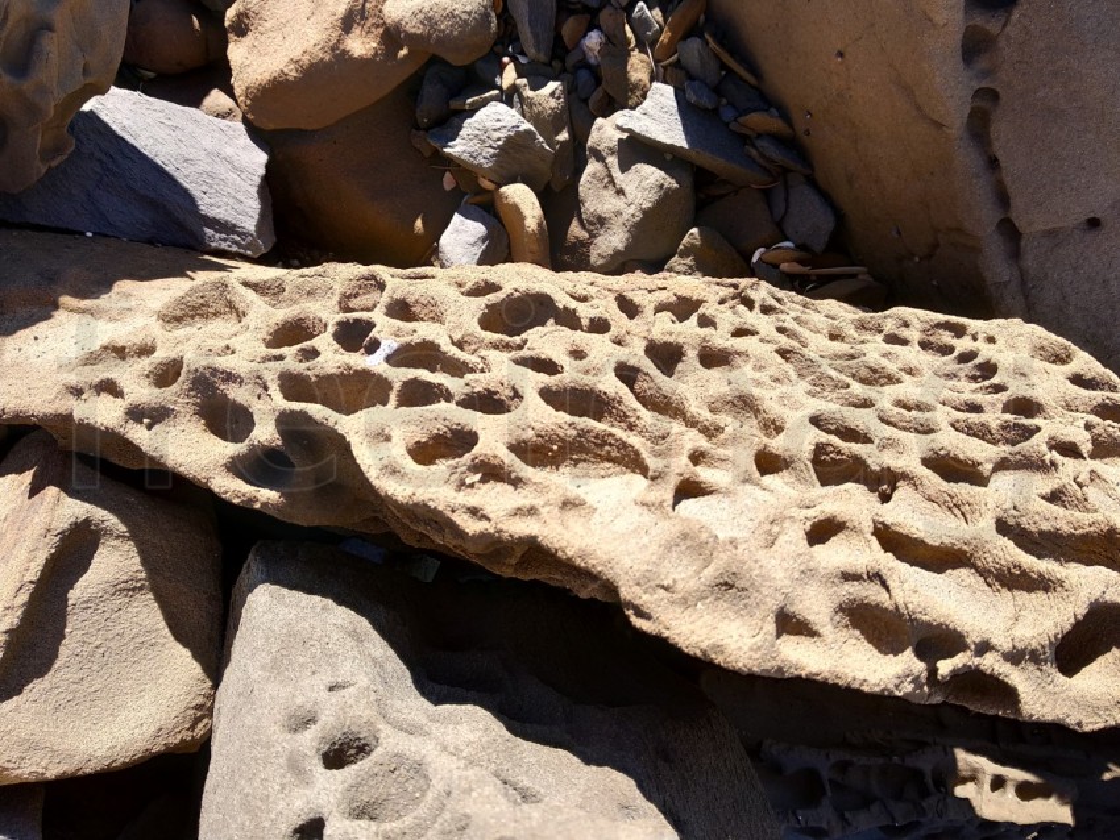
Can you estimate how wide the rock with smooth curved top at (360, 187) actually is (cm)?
About 15.7 centimeters
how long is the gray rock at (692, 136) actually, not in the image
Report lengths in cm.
About 13.3 centimeters
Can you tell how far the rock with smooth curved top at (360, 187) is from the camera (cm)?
About 116.6 centimeters
